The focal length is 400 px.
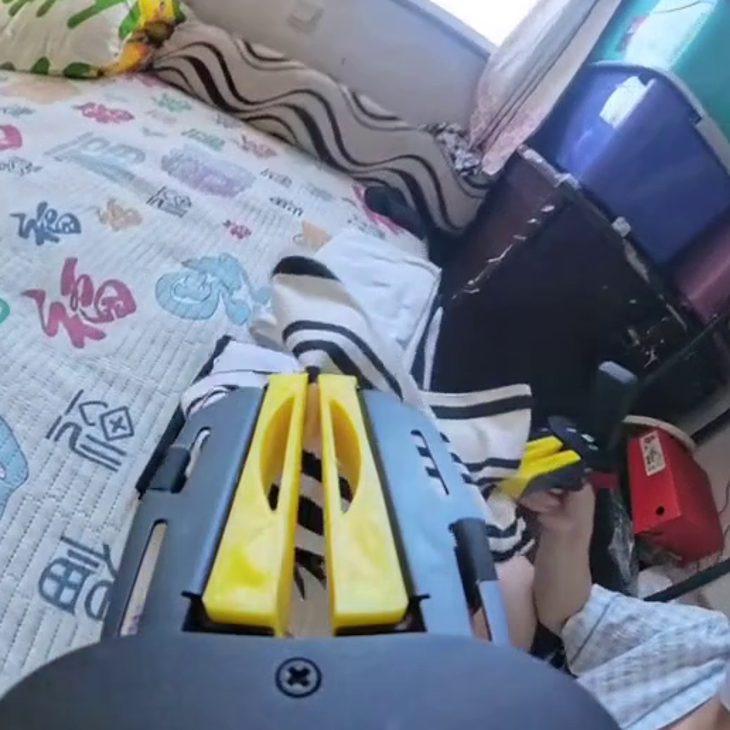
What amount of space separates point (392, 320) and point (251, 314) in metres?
0.176

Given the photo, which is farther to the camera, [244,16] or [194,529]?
[244,16]

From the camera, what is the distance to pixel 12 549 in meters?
0.196

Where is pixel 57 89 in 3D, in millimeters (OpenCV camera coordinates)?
(-653, -618, 571)

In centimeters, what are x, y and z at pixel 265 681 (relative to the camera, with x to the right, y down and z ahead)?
(-1.2, 4.3, 4.3)

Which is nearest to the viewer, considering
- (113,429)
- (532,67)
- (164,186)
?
(113,429)

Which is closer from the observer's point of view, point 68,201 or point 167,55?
point 68,201

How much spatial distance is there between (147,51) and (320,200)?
726 mm

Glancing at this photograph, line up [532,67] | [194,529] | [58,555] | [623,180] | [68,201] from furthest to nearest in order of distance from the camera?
[532,67] → [623,180] → [68,201] → [58,555] → [194,529]

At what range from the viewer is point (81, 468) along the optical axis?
10.46 inches

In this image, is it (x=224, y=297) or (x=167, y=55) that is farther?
(x=167, y=55)

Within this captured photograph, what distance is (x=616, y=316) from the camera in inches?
35.05

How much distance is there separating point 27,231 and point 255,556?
1.678 ft

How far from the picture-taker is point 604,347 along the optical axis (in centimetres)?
94.8

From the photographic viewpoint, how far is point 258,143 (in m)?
0.879

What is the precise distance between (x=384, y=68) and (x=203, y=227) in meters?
0.973

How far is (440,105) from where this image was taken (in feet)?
3.701

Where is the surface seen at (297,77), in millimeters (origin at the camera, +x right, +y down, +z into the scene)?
(-156, -766, 884)

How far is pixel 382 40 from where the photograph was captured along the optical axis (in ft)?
3.373

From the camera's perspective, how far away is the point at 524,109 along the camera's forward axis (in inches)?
37.87

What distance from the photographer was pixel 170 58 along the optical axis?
0.821m

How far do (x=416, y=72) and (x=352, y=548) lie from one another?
1.413 metres

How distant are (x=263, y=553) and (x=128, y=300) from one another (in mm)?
418
